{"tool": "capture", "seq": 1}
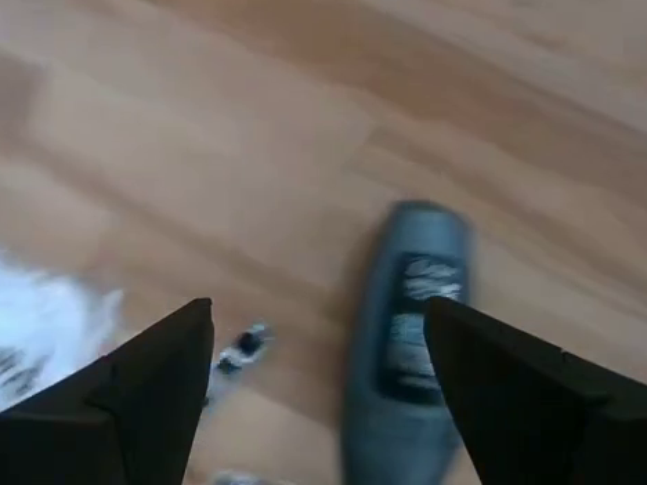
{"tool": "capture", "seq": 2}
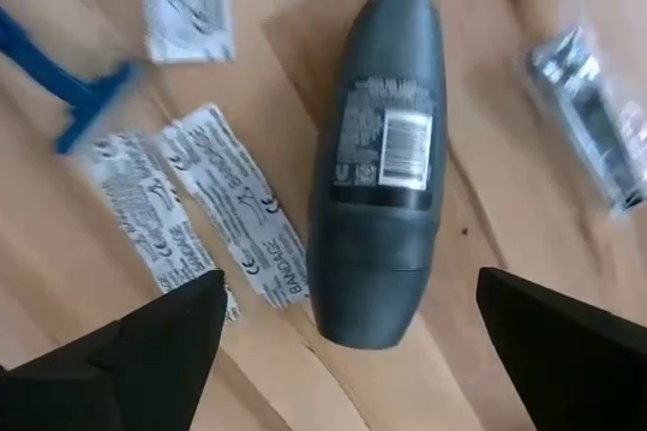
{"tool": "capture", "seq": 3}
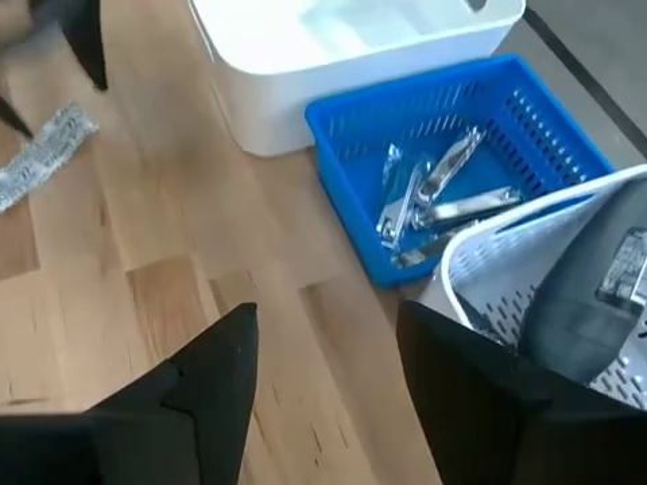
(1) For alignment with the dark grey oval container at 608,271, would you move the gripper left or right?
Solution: right
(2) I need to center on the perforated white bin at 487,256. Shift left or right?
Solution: right
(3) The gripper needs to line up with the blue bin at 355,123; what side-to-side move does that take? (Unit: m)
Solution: 0.027 metres to the right
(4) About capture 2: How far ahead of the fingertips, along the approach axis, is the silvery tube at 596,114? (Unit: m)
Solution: 0.052 metres
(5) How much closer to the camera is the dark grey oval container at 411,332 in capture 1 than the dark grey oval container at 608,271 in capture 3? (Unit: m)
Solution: 0.030 metres
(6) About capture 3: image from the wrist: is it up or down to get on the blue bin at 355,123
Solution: up
